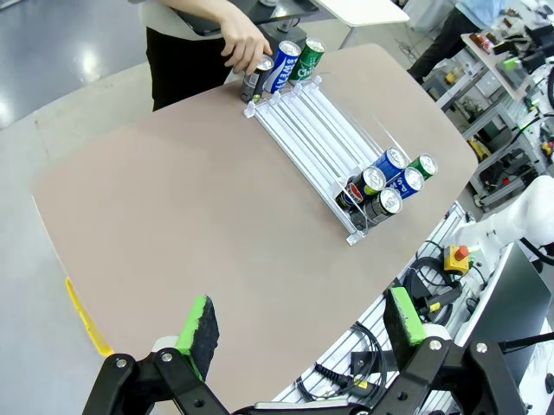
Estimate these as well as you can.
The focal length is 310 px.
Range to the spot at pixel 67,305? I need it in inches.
44

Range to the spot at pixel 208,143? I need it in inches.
25

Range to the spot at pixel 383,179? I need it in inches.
23

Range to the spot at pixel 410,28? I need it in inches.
122

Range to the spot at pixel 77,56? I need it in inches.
63

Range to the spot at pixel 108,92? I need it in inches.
62

